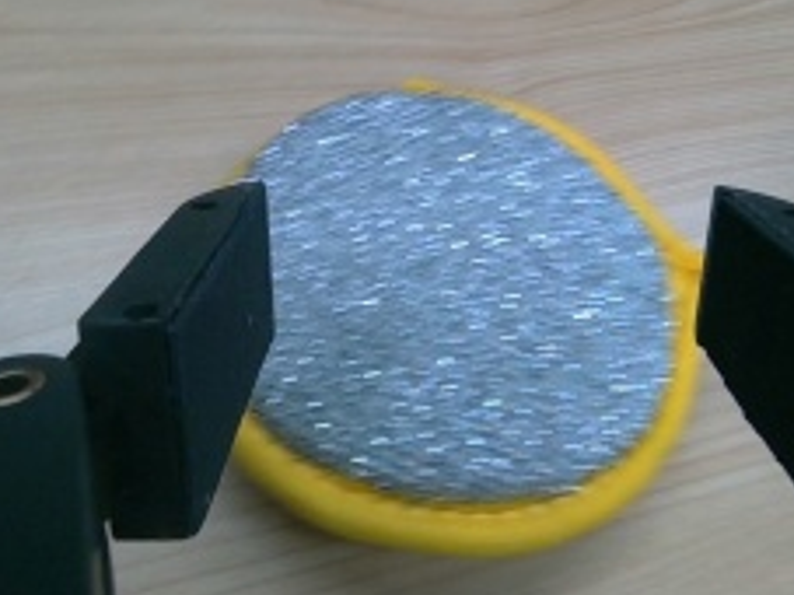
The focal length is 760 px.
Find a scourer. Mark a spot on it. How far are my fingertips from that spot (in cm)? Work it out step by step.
Where the fingertips would meet: at (481, 247), depth ≈ 11.4 cm
Scourer: at (473, 386), depth ≈ 15.8 cm
Ahead = object depth - fingertip depth = 15.8 - 11.4 = 4.4 cm
Right of the fingertips ≈ 0.2 cm
Down from the fingertips ≈ 3.2 cm
Total distance = √(ahead² + right² + down²) = √(4.4² + 0.2² + 3.2²) = 5.4 cm
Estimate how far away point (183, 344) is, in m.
0.073
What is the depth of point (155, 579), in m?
0.157
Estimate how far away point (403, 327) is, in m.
0.162
